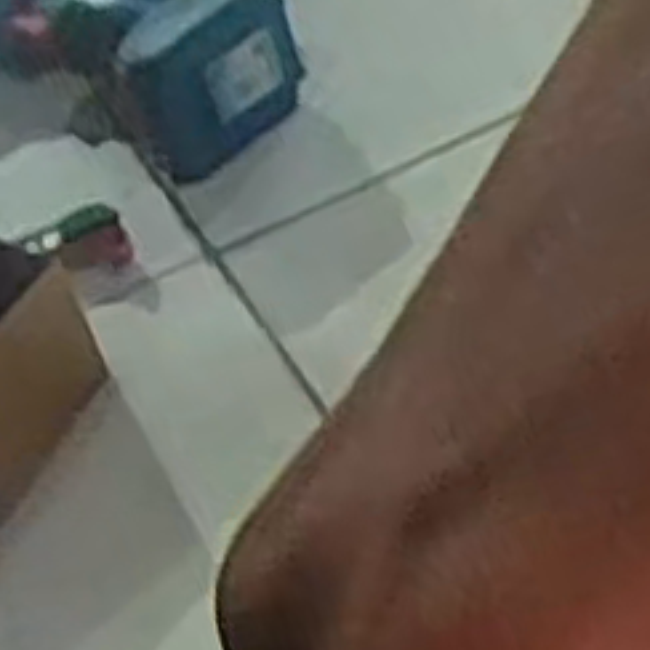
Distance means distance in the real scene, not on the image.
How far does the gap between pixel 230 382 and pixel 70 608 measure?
0.13 meters

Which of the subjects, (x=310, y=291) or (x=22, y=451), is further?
(x=310, y=291)

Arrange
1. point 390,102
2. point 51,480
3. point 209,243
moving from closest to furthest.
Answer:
point 51,480, point 209,243, point 390,102

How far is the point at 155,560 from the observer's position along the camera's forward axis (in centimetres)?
72.3

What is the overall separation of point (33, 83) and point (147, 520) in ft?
0.92

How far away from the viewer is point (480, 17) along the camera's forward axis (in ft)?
4.06

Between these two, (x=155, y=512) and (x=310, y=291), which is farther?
(x=310, y=291)

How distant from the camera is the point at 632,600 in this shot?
0.327 feet

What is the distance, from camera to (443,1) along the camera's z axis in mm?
1188

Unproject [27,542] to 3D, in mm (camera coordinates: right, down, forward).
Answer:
(-125, 92, 710)

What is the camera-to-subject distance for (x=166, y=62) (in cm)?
83.8

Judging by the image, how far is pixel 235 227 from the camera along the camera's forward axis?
0.83 metres

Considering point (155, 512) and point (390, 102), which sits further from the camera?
point (390, 102)

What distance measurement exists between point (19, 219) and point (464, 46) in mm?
474

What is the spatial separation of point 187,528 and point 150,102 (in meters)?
0.24

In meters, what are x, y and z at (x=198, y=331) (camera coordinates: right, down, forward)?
(-0.058, 0.004, 0.778)

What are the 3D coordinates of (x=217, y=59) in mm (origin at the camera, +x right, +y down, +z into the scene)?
(-52, -128, 836)

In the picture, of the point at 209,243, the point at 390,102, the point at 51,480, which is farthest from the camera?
the point at 390,102

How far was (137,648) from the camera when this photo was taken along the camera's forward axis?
26.94 inches

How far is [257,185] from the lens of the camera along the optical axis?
0.85m

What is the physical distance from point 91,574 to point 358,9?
1.860ft

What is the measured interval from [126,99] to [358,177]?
122mm

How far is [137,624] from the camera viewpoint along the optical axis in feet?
2.27
